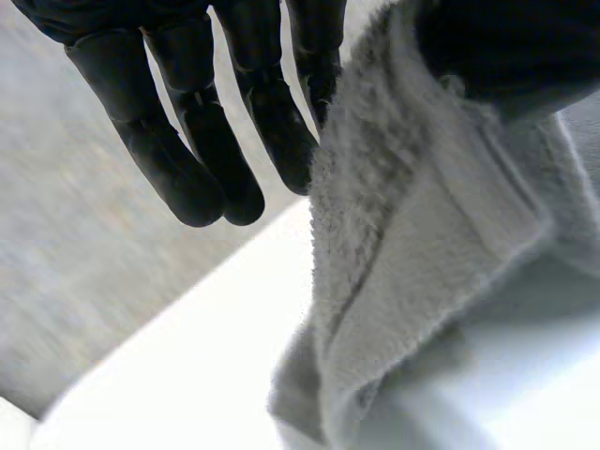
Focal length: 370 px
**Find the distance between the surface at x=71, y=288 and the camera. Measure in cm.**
49.2

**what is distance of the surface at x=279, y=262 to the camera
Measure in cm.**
46.4

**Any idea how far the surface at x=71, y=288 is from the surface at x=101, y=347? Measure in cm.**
9.8

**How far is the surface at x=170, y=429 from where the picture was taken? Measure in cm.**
32.2

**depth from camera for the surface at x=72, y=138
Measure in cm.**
45.7

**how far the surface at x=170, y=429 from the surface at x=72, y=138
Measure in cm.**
36.3

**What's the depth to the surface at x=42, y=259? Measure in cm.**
47.1

